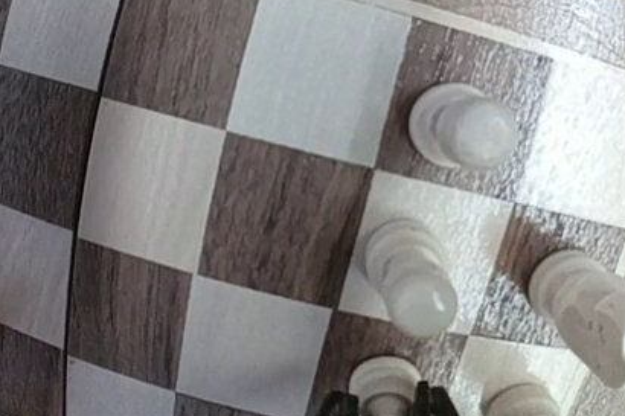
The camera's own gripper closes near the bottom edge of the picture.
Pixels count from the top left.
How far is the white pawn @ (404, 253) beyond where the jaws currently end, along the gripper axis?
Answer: 0.011 m.
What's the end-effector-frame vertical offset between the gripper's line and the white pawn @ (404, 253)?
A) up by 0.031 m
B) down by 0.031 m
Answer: A)
